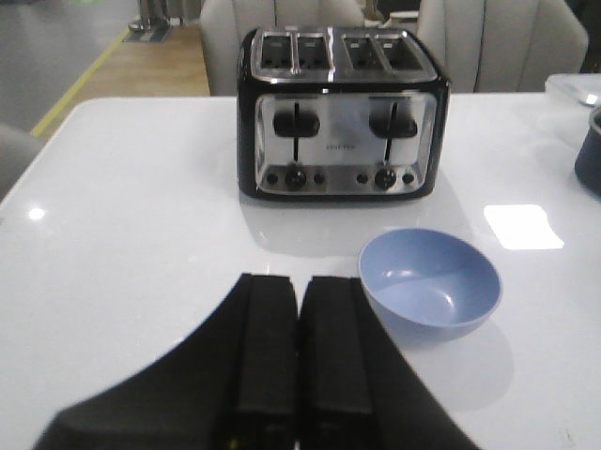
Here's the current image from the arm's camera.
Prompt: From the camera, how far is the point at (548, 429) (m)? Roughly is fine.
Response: 0.38 m.

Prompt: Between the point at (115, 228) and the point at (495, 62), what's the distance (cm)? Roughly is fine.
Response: 126 cm.

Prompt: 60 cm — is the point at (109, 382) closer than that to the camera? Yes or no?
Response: Yes.

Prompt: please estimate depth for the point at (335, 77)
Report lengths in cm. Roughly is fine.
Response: 54 cm.

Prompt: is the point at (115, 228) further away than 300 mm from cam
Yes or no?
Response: Yes.

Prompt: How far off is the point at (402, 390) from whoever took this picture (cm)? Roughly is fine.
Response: 8 cm.

